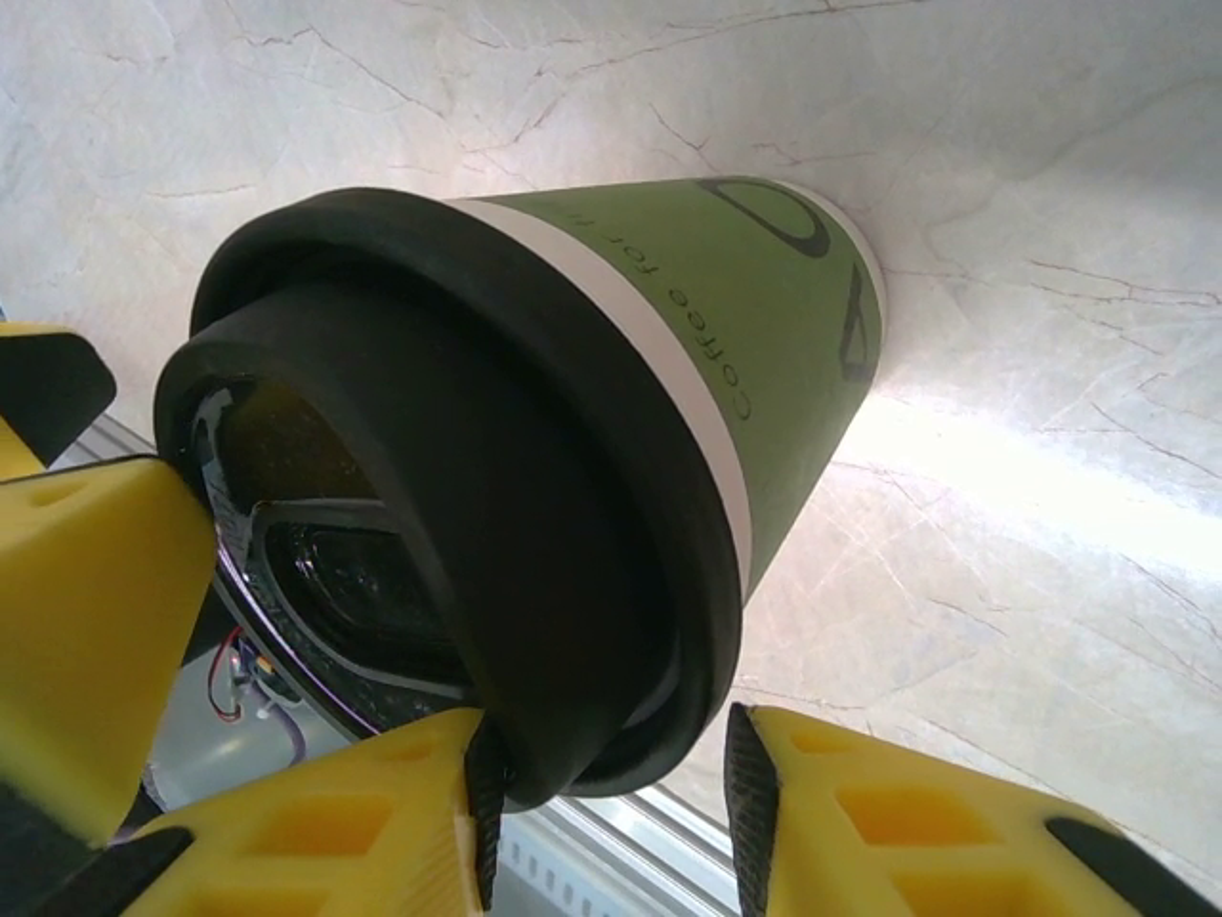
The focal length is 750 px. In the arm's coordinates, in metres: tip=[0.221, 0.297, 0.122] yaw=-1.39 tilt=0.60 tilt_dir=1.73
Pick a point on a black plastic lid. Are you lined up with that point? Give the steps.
Black plastic lid: at (480, 478)
Going straight down, the gripper lands at: (624, 731)
Gap right in the picture: about -0.008 m
Gap up in the picture: about 0.039 m
Picture right, in the arm's axes = (cos(yaw), sin(yaw)) = (cos(-1.39), sin(-1.39)) = (0.180, -0.984)
Picture up, in the arm's axes = (-sin(yaw), cos(yaw)) = (0.984, 0.180)
Move = gap right * picture right + gap up * picture up = -0.008 * (0.180, -0.984) + 0.039 * (0.984, 0.180) = (0.037, 0.015) m
New position = tip + move = (0.221, 0.297) + (0.037, 0.015) = (0.258, 0.312) m
Length of the move = sqrt(0.037^2 + 0.015^2) = 0.040 m
Lined up (within 0.02 m)? 0.040 >= 0.02, so no
